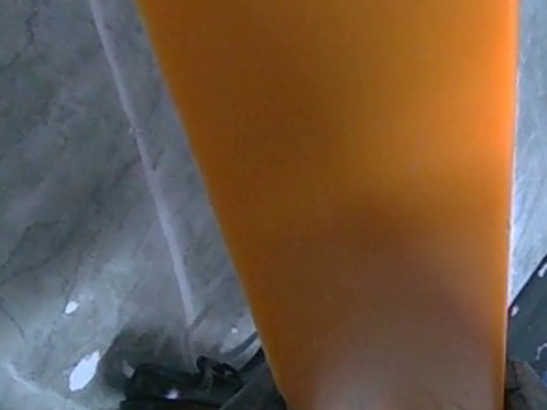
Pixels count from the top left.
The depth of point (383, 68) is 7.0 centimetres.
Measured from the camera, point (83, 321) sits behind point (334, 94) by 9.4 centimetres.
Looking through the camera, point (311, 259) is about 8.9 centimetres away.
Judging by eye, point (296, 201) is 8.3 centimetres from the camera.
